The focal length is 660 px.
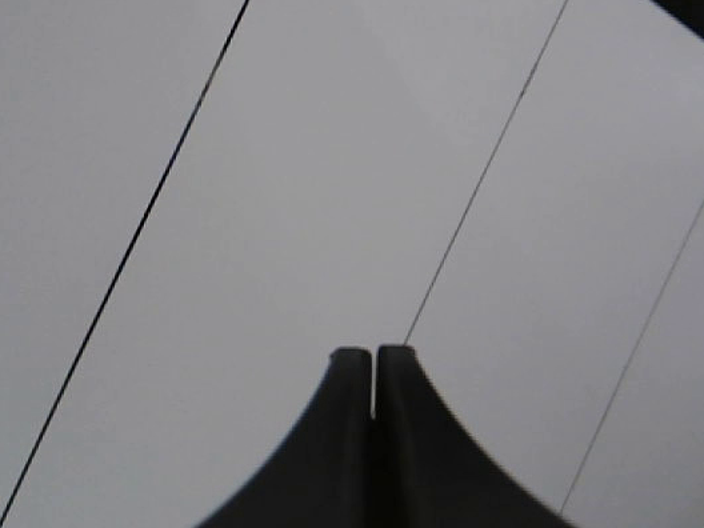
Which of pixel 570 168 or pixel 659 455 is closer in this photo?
pixel 570 168

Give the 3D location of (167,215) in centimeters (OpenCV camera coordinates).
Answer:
(-23.4, -6.2, 83.9)

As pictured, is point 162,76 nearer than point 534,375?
Yes

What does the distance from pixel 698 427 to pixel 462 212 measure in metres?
0.660

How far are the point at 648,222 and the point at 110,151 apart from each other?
0.851 m

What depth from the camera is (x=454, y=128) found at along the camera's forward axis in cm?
94.8

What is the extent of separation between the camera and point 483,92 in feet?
3.126

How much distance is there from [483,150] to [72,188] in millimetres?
564

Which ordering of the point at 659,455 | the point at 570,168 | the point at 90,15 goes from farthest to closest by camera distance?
the point at 659,455 > the point at 570,168 > the point at 90,15

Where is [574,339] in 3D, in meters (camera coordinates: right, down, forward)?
(0.368, 0.124, 1.095)

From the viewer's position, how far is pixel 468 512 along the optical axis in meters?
0.070

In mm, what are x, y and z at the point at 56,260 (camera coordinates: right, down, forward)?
(-354, -5, 806)

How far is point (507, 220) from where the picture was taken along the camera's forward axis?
1008 millimetres

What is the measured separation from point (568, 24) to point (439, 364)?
0.555 metres

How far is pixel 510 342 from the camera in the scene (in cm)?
105.2

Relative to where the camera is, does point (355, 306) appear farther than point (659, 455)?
No

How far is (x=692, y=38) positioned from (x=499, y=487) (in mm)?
1198

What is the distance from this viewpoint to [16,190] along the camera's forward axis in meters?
0.778

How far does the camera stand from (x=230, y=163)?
2.794 ft

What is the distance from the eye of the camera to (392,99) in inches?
35.75

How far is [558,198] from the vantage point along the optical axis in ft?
3.382

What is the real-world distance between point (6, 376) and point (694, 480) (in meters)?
1.179

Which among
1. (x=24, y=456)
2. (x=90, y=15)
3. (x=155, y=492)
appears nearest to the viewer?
(x=90, y=15)
